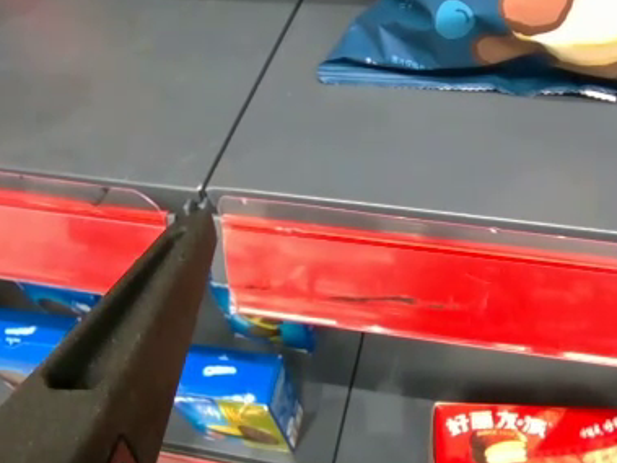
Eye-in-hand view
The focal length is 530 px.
Q: Which would the camera see as farther away: the surface at <339, 393> or the surface at <533, 51>?
A: surface at <339, 393>
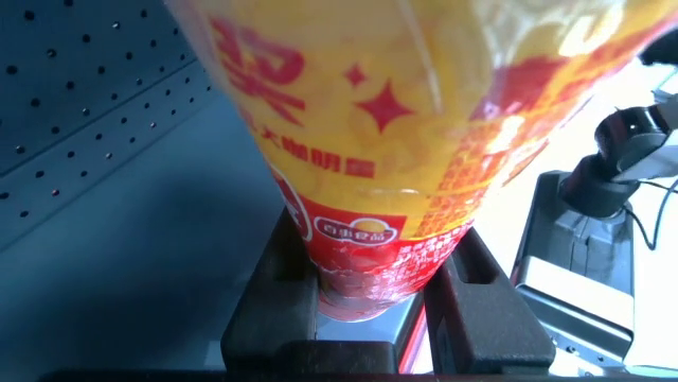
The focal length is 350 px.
Q: Which would the camera see as farther away: the surface at <538, 274> or the surface at <78, 107>?
A: surface at <538, 274>
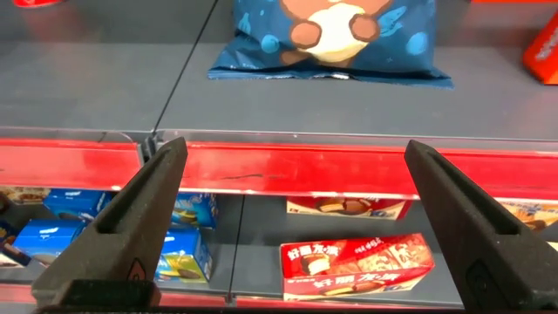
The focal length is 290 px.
Q: Which would the camera see as farther away: the surface at <254, 297> or the surface at <259, 108>?
A: surface at <254, 297>
